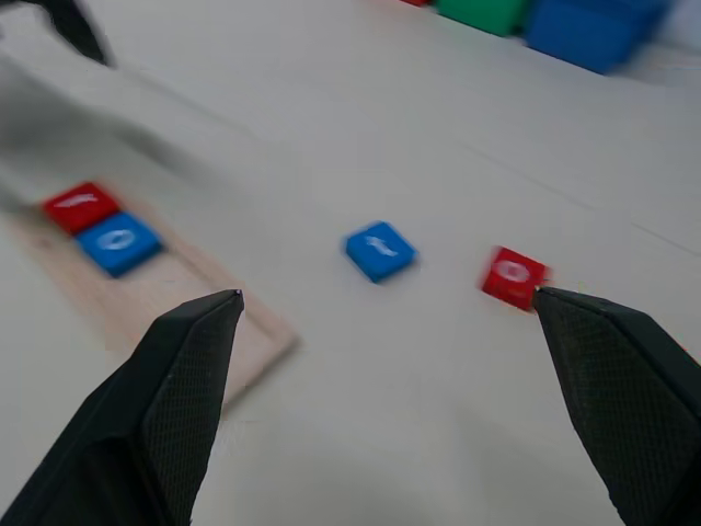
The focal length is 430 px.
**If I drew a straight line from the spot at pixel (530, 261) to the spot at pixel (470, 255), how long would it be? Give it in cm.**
About 3.3 cm, straight-line.

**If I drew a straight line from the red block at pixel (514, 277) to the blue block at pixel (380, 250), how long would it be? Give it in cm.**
About 7.4 cm, straight-line.

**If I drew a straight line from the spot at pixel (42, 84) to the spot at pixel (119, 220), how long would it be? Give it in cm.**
About 17.1 cm, straight-line.

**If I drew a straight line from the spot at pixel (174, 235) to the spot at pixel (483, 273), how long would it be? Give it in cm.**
About 17.4 cm, straight-line.

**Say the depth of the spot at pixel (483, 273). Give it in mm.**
247 mm from the camera.

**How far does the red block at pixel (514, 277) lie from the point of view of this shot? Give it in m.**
I'd estimate 0.235 m.

